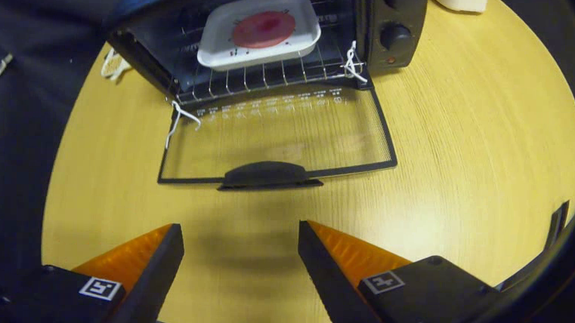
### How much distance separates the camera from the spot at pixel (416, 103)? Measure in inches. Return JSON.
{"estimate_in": 11.4}

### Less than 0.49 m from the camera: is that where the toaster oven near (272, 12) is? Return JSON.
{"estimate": true}

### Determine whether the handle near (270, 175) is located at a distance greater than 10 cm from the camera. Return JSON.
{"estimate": true}

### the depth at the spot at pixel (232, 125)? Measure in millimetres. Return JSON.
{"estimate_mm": 321}

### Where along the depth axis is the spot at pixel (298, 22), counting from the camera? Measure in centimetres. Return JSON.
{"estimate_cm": 26.4}

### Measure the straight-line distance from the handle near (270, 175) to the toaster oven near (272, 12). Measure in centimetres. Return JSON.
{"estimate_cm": 25.2}

